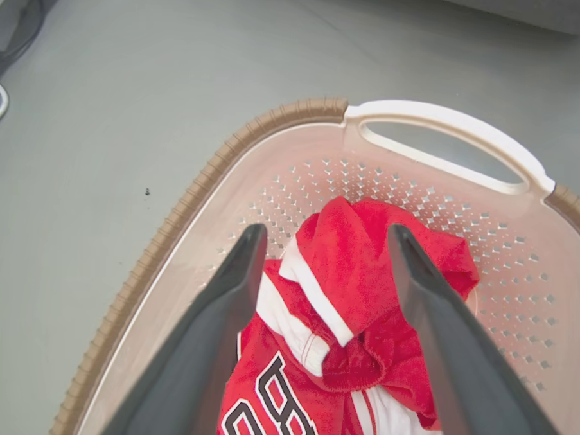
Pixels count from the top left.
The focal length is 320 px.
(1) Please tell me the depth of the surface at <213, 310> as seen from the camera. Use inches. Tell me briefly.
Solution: From where the picture was taken, the surface at <213, 310> is about 2.9 in away.
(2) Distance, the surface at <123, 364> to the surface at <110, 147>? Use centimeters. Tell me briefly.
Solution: Measured in 3D, the distance from the surface at <123, 364> to the surface at <110, 147> is 29.1 cm.
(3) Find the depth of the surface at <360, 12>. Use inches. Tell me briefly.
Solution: The camera is separated from the surface at <360, 12> by 14.8 in.
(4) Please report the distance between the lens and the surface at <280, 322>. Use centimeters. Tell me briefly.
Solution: From the viewpoint of this photo, the surface at <280, 322> is 21.7 cm away.
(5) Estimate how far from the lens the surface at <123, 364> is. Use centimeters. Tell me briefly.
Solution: The camera sees the surface at <123, 364> at a depth of 19.8 cm.
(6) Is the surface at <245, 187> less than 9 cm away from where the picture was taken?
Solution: no
